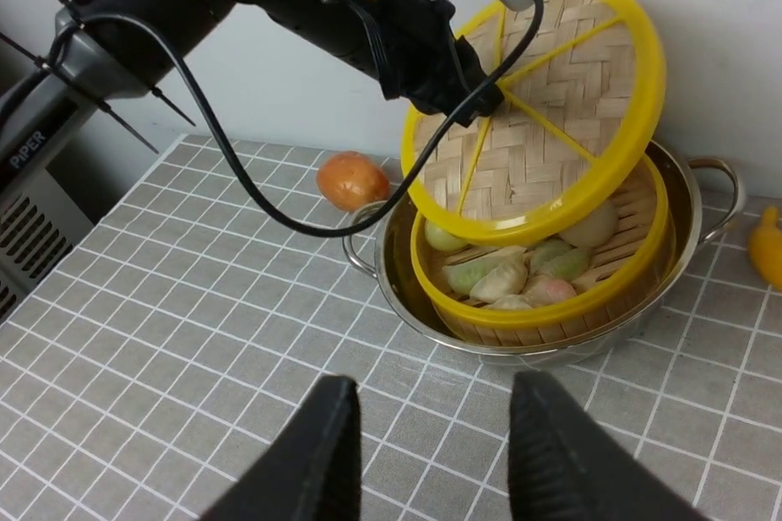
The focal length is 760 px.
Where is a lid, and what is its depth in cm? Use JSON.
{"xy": [526, 169], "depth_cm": 55.0}
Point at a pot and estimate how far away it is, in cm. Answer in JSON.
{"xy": [406, 295], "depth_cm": 66.1}
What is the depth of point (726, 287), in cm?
63.4
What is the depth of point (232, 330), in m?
0.775
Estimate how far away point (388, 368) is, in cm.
68.3
